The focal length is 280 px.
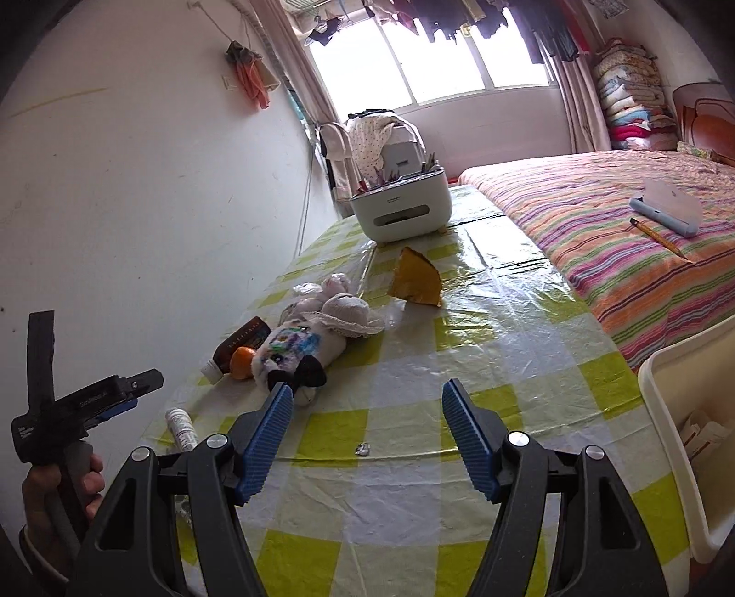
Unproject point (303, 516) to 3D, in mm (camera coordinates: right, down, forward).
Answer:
(-43, 136, 148)

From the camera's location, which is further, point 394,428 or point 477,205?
point 477,205

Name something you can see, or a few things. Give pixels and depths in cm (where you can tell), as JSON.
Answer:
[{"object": "small foil scrap", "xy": [363, 449], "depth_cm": 18.6}, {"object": "striped bed", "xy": [619, 229]}]

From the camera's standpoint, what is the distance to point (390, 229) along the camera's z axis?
0.546 metres

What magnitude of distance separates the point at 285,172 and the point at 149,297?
36.77 inches

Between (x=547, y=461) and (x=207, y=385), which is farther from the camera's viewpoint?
(x=207, y=385)

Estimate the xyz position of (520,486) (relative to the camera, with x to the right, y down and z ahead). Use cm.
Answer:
(3.9, 4.4, 5.4)

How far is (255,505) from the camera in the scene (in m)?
0.163

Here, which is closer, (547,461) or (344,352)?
(547,461)

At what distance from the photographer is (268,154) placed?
107.8 cm

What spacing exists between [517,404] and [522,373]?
1.22 inches

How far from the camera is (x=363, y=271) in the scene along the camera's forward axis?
0.503 m

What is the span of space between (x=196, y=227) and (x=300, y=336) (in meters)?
0.666

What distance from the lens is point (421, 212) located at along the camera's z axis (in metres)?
0.514

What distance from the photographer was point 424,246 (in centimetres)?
50.5

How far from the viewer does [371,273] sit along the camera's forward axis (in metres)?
0.479

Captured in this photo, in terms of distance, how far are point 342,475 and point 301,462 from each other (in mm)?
40

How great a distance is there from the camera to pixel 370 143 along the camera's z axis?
1836 mm
